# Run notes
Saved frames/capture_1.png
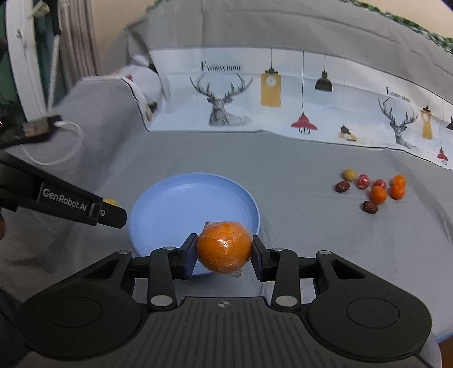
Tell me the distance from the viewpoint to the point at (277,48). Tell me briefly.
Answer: Around 52.2 centimetres.
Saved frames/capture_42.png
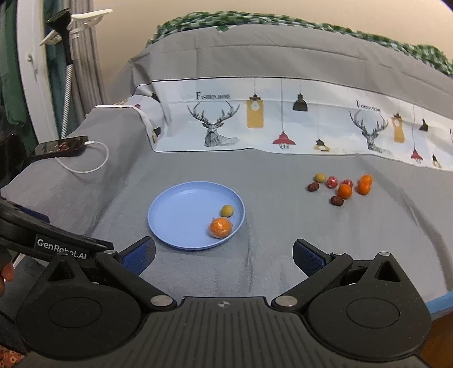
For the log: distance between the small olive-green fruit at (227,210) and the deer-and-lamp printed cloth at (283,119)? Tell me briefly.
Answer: About 46.2 centimetres, straight-line.
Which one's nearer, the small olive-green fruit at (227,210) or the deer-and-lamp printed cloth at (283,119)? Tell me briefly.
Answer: The small olive-green fruit is closer.
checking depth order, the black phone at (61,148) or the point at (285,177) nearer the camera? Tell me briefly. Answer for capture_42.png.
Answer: The black phone at (61,148).
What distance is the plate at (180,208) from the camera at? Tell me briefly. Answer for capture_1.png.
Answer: Roughly 35.0 centimetres.
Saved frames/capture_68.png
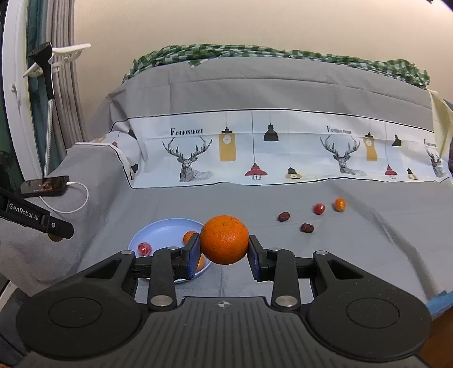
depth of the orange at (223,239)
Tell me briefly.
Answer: I'd estimate 12.5 centimetres.
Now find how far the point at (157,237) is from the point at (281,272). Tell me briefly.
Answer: It's about 45.5 centimetres.
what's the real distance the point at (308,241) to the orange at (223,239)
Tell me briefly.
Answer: Estimated: 40.4 centimetres.
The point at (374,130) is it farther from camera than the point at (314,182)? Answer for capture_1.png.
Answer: yes
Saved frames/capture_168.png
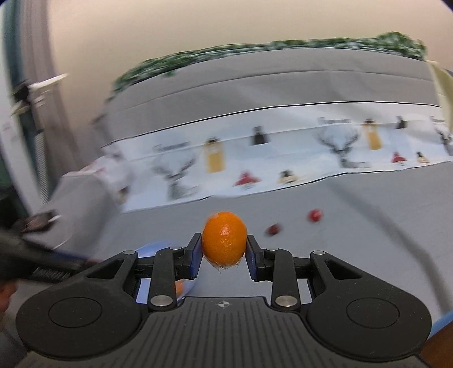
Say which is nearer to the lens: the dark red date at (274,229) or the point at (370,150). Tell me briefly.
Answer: the dark red date at (274,229)
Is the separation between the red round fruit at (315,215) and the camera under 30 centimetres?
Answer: no
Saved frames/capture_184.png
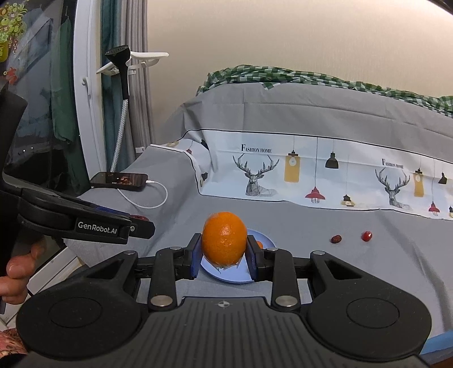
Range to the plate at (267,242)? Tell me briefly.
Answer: About 54.1 centimetres from the camera.
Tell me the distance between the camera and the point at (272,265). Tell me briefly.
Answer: Looks like 9.4 centimetres.
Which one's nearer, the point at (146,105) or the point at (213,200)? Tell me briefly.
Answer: The point at (213,200) is nearer the lens.
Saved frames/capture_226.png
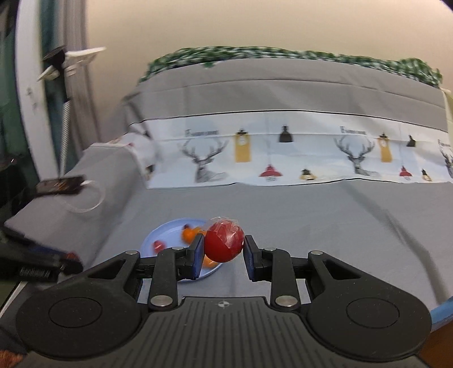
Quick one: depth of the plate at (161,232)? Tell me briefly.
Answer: Approximately 50.7 centimetres.
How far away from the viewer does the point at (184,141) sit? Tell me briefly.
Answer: Roughly 81.1 centimetres from the viewpoint.
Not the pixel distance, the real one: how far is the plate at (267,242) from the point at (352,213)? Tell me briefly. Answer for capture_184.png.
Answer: About 36.8 centimetres apart.
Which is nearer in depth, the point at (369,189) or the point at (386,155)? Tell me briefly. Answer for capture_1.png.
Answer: Closer: the point at (369,189)
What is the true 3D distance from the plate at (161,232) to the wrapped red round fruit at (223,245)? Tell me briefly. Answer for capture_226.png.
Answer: 41.7 centimetres
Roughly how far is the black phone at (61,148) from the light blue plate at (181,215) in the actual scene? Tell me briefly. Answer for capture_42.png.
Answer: I get 32.5 centimetres.
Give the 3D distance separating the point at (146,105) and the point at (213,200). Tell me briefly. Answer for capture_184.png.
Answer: My estimate is 77.8 centimetres.
